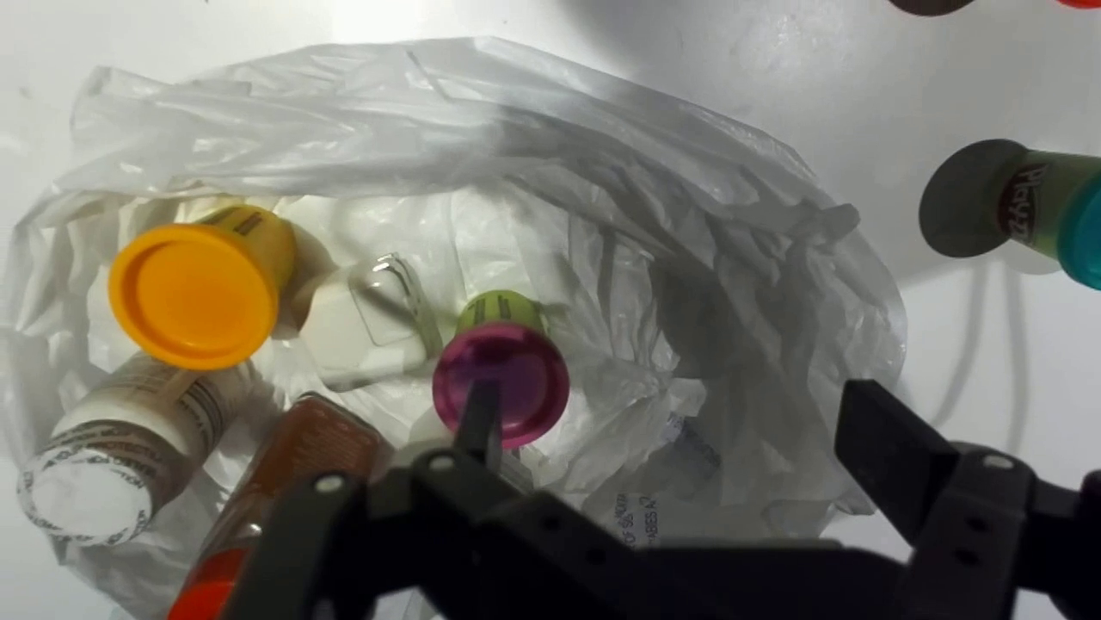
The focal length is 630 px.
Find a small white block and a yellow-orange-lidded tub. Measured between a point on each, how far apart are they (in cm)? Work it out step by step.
Small white block: pixel (366, 322), depth ≈ 24.5 cm
Yellow-orange-lidded tub: pixel (199, 294), depth ≈ 21.2 cm
Difference across the image ≈ 4.8 cm
Depth difference = 24.5 - 21.2 = 3.3 cm
Straight-line distance = sqrt(difference across the image^2 + depth difference^2) = sqrt(4.8^2 + 3.3^2) = 5.8 cm
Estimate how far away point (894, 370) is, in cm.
27.2
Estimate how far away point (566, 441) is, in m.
0.301
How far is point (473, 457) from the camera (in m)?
0.124
